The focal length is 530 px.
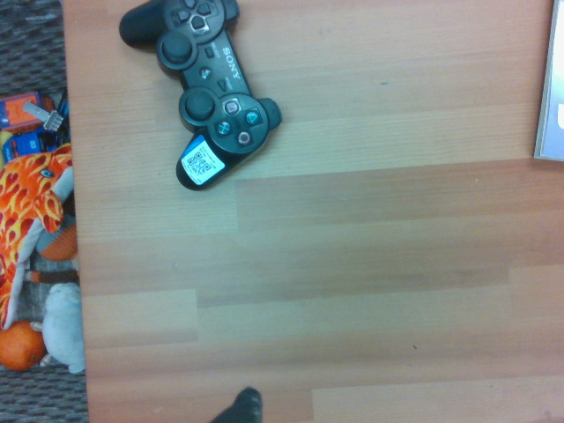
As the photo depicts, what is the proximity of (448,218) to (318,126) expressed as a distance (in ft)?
0.431

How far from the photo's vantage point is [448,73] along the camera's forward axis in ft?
1.453

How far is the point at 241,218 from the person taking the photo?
17.47 inches

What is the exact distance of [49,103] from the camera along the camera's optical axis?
0.891 meters

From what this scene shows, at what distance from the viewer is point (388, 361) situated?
43.8 cm

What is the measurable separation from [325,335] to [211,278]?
0.105 metres

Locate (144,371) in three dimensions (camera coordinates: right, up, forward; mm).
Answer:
(-115, -136, 443)

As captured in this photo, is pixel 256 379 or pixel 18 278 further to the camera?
pixel 18 278

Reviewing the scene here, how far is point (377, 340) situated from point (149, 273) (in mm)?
196

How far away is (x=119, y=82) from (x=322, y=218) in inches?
8.00

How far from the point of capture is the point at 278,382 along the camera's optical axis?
17.31 inches

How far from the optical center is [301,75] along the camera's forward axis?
0.445 metres

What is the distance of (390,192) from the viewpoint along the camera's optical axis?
1.449 ft

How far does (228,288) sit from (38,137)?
573mm

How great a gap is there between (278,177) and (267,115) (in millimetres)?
58

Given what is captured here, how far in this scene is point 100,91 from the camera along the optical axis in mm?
447

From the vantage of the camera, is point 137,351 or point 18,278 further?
point 18,278

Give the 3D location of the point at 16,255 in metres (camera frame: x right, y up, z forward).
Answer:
(-0.425, -0.078, 0.859)

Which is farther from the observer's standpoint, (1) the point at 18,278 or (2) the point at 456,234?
(1) the point at 18,278

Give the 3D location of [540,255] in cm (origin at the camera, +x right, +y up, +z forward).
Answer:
(20.8, -4.0, 43.7)

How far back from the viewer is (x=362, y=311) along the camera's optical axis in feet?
1.442
